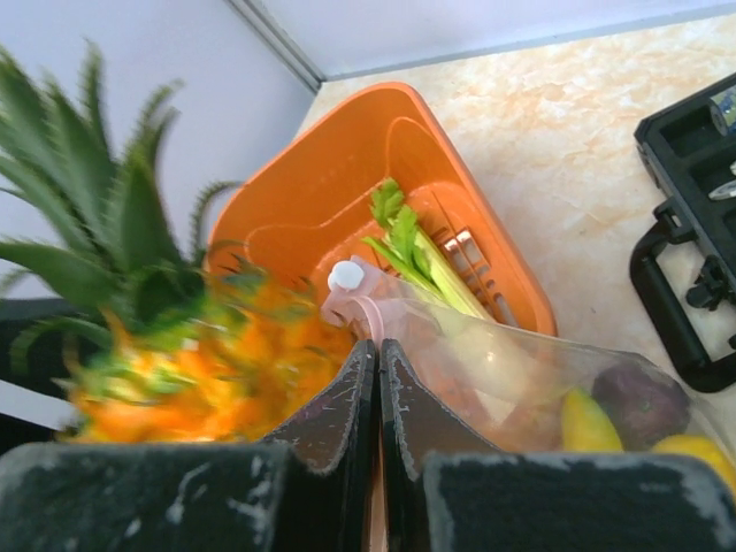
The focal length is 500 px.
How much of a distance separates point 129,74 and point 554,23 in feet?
1.952

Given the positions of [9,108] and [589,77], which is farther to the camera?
[589,77]

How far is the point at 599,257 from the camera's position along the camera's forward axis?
0.454m

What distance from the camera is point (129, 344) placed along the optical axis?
6.00 inches

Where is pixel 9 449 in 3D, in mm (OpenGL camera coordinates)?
(-147, -71, -208)

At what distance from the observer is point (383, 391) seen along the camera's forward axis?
10.4 cm

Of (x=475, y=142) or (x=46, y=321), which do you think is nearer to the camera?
(x=46, y=321)

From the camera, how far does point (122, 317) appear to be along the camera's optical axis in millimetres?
158

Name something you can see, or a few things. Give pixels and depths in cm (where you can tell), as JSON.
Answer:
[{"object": "bag", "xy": [527, 368]}, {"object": "lemon", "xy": [588, 420]}, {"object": "purple eggplant", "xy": [641, 403]}, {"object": "pink zipper", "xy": [359, 312]}, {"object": "leafy stalk", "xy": [412, 246], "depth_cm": 52.9}]

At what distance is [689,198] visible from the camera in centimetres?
37.5

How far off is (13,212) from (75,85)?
0.615 feet

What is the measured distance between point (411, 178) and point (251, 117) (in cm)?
42.7

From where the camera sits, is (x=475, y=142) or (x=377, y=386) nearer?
(x=377, y=386)

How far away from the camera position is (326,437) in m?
0.078

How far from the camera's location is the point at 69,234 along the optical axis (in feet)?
0.521

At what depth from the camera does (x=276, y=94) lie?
91.6 centimetres

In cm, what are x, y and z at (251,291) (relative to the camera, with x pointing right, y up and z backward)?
(-3.9, -0.5, -16.7)
